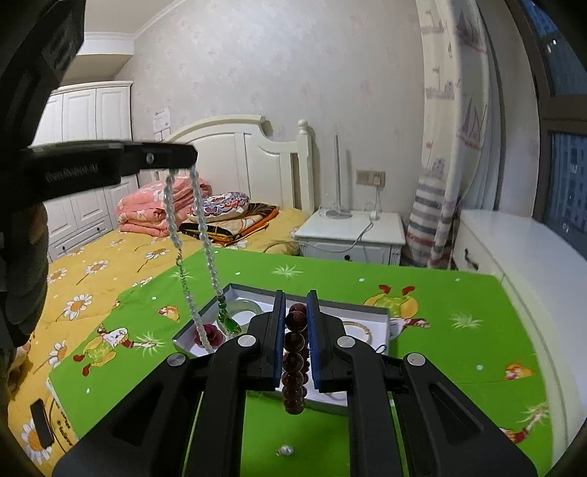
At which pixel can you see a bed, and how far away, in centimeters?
(110,257), 102.4 centimeters

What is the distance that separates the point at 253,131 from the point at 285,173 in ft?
1.168

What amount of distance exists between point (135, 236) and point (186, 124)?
3.196ft

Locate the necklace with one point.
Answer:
(206, 250)

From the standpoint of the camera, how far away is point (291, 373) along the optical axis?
0.326 feet

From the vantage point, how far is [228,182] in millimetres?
1547

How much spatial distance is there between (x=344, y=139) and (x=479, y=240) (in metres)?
0.949

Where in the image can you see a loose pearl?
(285, 450)

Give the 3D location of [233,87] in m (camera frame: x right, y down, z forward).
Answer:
(-0.431, -1.085, 1.267)

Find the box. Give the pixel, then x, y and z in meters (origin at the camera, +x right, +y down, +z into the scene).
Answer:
(367,313), at (0.112, 0.109, 0.328)

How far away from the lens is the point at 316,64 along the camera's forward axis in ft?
3.422

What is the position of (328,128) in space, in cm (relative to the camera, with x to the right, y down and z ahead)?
(19.7, -66.5, 119.9)

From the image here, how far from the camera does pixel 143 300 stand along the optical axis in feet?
1.348

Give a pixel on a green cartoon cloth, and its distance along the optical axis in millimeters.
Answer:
[440,330], 286 millimeters

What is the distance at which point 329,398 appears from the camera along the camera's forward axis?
0.221 metres

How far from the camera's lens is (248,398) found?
0.747 feet

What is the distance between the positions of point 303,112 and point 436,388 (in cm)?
142.3

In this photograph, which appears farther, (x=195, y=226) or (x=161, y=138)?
(x=161, y=138)

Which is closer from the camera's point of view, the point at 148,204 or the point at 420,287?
the point at 420,287

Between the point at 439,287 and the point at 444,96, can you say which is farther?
the point at 444,96

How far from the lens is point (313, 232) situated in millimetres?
1091

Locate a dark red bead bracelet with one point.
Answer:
(294,363)

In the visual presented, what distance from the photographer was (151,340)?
310 millimetres
